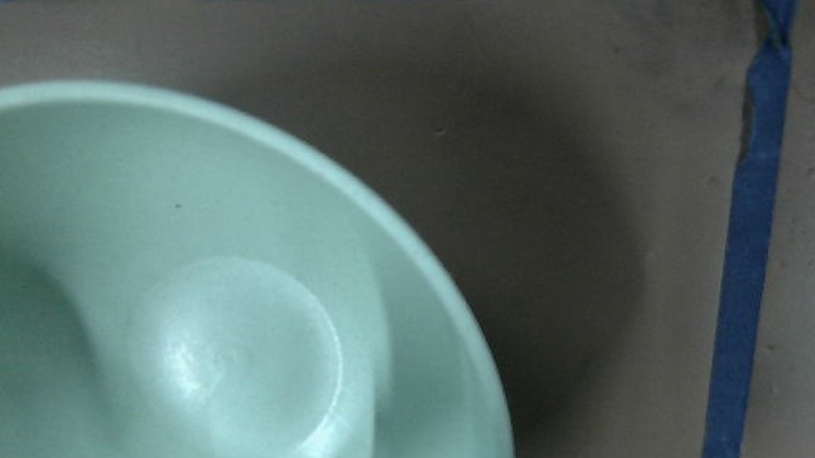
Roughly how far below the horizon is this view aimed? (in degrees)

76

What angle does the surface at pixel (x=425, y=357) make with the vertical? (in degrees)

35

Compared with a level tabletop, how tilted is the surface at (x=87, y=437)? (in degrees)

39

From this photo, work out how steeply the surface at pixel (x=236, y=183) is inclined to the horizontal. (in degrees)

43

